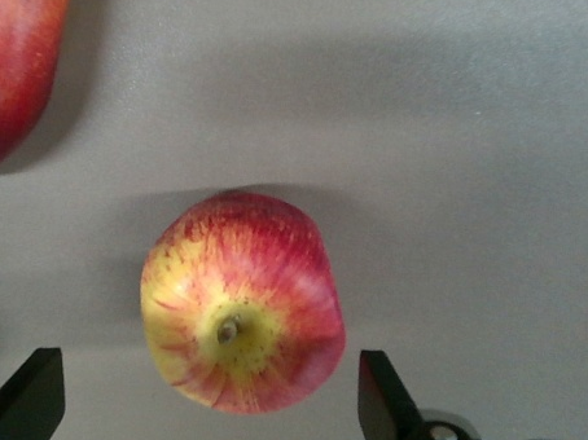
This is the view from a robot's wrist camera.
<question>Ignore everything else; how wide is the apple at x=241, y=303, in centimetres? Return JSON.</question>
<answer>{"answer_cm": 6.1}</answer>
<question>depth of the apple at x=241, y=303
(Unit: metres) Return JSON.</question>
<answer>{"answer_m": 0.151}</answer>
